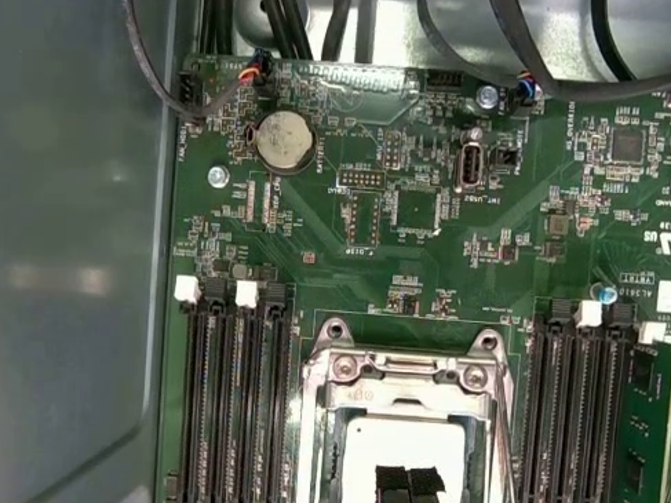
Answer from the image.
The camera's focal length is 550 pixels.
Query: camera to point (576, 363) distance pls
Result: Depth: 18.6 centimeters.
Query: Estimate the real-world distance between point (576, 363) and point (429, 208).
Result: Close to 7.6 centimeters.
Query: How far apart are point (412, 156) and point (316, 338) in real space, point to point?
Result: Somewhere around 7.4 centimeters.
